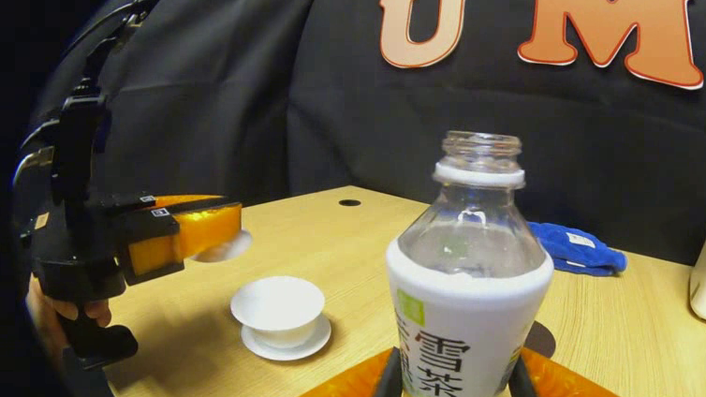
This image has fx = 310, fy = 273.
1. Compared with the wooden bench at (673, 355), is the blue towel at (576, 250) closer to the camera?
No
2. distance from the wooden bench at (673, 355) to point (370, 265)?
366 millimetres
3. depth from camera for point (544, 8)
342 millimetres
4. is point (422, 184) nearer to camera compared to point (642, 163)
No
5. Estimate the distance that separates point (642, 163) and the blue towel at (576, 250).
191 millimetres
